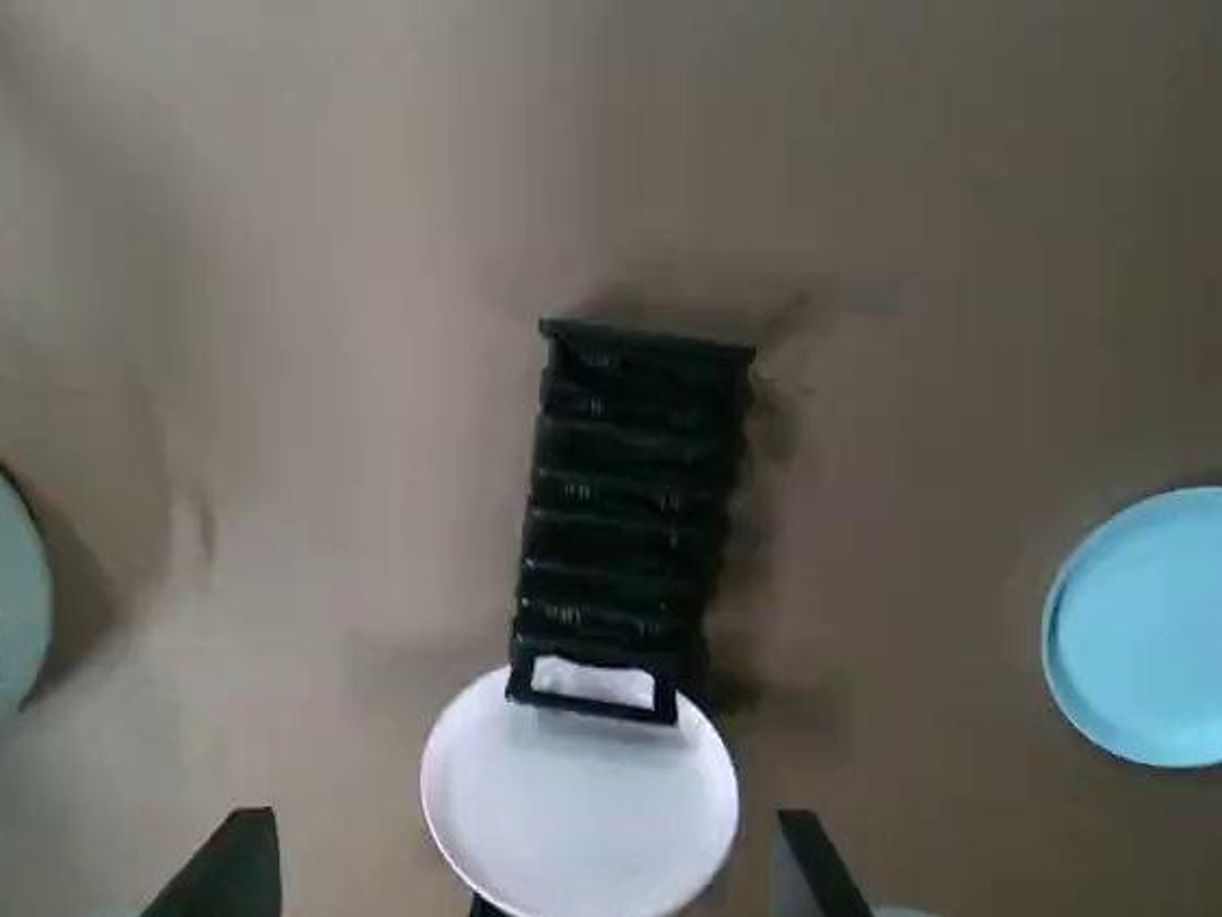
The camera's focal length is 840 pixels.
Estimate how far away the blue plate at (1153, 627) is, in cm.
56.6
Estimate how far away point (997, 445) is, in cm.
52.7
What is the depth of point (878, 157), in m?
0.498
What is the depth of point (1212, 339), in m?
0.507
